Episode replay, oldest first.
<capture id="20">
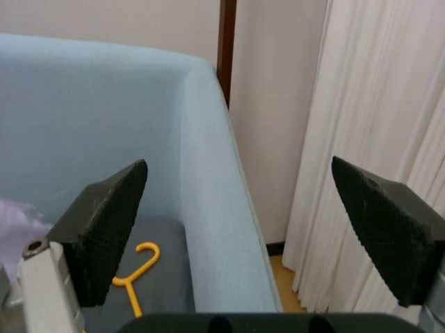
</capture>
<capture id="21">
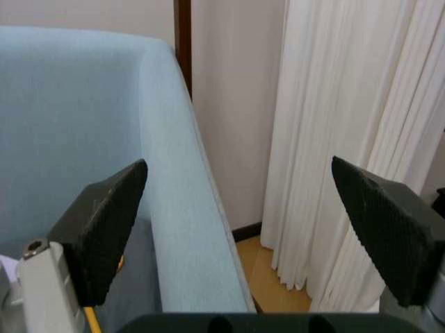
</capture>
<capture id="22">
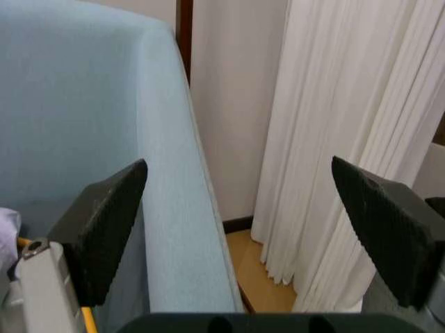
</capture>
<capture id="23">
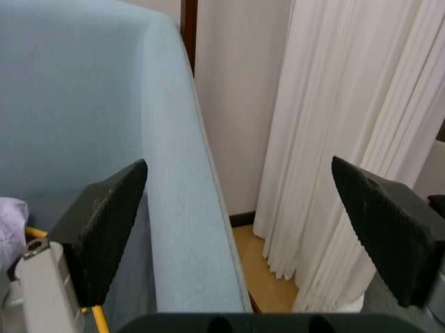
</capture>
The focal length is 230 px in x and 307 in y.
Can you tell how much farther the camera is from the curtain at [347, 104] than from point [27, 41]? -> 139 mm
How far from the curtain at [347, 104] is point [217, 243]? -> 557 mm
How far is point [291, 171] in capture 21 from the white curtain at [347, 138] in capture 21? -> 229 mm
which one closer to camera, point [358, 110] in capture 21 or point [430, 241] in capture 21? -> point [430, 241] in capture 21
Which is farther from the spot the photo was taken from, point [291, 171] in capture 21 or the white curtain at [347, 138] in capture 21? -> point [291, 171] in capture 21
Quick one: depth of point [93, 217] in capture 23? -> 77 mm
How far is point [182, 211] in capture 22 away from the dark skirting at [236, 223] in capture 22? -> 837 mm
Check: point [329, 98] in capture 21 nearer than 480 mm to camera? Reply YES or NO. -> NO
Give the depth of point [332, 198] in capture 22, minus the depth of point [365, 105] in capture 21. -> 131 mm
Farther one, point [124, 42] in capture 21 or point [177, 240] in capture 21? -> point [124, 42] in capture 21
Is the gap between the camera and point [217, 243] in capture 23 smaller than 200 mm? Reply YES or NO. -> NO
